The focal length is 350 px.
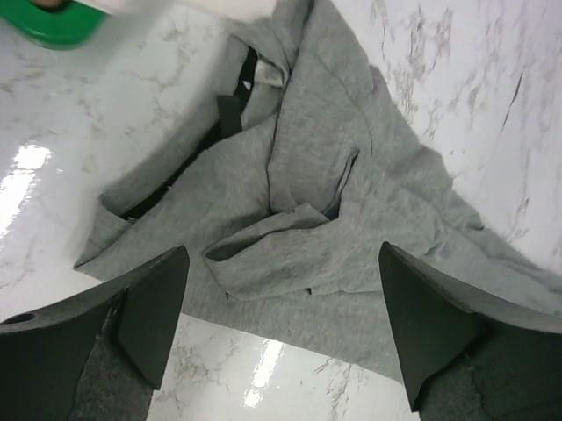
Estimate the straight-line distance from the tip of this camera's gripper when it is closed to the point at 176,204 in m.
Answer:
0.096

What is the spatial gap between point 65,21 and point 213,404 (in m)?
0.262

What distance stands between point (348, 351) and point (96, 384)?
287mm

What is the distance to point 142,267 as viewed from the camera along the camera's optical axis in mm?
115

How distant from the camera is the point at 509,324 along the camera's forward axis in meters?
0.065

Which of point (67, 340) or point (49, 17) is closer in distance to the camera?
point (67, 340)

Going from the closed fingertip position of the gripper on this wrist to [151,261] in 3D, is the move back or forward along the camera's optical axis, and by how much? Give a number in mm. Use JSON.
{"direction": "back", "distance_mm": 27}

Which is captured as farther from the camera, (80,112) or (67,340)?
(80,112)

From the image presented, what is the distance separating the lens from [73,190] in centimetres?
20.4

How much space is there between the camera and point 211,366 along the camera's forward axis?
0.259 m

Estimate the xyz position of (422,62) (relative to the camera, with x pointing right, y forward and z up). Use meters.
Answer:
(0.137, 0.343, 0.150)

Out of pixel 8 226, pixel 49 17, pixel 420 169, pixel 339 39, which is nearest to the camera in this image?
pixel 49 17

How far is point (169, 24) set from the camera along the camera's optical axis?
8.72 inches

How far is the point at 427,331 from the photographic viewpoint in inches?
3.92

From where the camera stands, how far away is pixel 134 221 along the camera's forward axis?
0.700ft

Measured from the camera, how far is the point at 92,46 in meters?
0.202

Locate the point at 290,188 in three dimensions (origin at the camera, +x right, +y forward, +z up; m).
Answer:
(0.003, 0.262, 0.018)

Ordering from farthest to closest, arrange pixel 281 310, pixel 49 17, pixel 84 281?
1. pixel 281 310
2. pixel 84 281
3. pixel 49 17

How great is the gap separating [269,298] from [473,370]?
20.8 cm

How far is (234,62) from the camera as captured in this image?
0.804ft

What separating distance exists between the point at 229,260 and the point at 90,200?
9.4cm

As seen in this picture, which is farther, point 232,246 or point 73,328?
point 232,246

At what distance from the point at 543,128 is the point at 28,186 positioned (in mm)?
590

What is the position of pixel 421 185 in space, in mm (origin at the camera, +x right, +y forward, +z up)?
(134, 338, 26)

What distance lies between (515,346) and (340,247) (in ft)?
0.683

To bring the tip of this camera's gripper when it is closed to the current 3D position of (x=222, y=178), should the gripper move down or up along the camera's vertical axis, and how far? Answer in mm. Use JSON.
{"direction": "up", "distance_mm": 40}

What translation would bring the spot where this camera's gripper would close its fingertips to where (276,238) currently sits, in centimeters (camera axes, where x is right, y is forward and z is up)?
(-0.5, 9.6, 0.0)
